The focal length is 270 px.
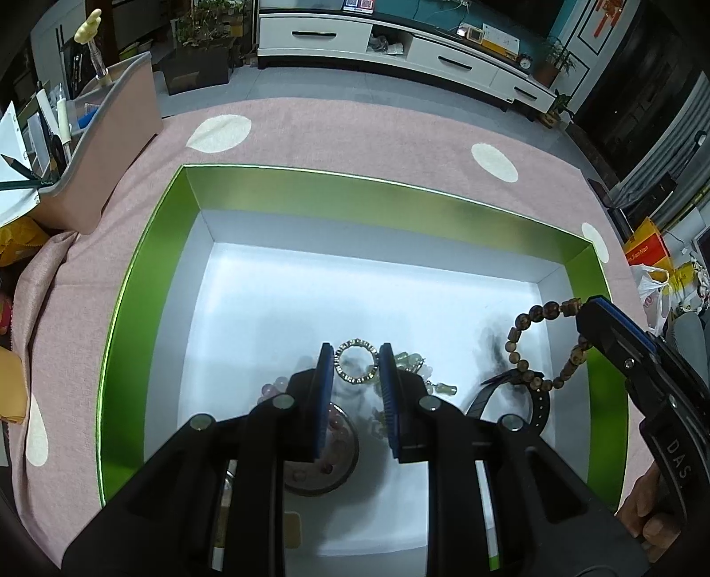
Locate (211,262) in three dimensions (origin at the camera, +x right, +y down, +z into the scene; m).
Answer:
(-0.096, -0.012, 0.164)

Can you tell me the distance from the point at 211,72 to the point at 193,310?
4.961ft

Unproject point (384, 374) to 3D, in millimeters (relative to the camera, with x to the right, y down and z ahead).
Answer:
(11, 36, 100)

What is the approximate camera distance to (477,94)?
1.382 meters

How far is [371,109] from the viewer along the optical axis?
0.275m

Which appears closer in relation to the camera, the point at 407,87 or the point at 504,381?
the point at 504,381

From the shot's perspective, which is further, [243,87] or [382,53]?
[382,53]

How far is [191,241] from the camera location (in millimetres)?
135

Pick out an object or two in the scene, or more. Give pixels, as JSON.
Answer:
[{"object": "black band", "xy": [539, 400]}]

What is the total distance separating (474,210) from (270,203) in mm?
110

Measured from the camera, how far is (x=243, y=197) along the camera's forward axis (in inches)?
5.19

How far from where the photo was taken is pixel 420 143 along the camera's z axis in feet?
0.881

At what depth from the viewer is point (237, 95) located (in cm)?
100.3

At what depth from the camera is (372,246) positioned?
0.171m

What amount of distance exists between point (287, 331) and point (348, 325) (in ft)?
0.121

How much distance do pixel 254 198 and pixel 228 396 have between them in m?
0.111

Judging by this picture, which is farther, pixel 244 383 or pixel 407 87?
pixel 407 87

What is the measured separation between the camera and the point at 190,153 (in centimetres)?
20.7
